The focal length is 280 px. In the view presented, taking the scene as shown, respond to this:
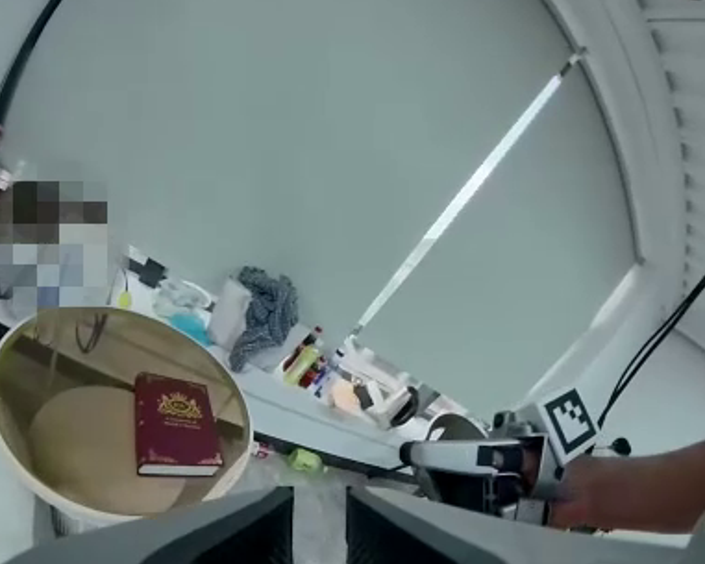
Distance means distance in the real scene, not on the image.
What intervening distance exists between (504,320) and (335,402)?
3.586 ft

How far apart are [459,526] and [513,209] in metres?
1.541

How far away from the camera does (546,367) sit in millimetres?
1835

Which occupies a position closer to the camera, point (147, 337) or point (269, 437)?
point (147, 337)

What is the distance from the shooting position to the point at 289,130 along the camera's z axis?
0.962 metres

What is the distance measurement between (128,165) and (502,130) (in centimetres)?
150.1

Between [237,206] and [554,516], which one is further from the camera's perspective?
[237,206]

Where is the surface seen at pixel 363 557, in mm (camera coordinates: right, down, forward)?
(6, 101, 72)

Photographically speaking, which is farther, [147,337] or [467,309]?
[467,309]

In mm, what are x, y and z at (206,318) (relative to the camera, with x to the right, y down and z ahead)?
(-558, 123, 985)

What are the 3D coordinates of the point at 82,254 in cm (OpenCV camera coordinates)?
(-81.6, -13.7, 66.4)

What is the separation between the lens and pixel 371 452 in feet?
4.449

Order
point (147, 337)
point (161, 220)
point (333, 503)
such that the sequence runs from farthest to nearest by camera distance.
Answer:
point (333, 503) → point (161, 220) → point (147, 337)

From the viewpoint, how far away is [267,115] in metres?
0.927

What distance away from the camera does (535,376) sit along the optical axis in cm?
182.9

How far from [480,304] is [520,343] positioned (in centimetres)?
52.9

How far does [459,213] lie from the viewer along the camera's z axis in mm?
1244

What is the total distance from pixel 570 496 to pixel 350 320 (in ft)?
3.592

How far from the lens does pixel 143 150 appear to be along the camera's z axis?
82.9 cm

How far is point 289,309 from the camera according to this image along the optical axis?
946mm

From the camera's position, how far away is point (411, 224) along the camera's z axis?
119.6 cm

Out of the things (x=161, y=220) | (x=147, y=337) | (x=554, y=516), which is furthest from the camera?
(x=161, y=220)

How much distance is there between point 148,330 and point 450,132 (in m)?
1.342
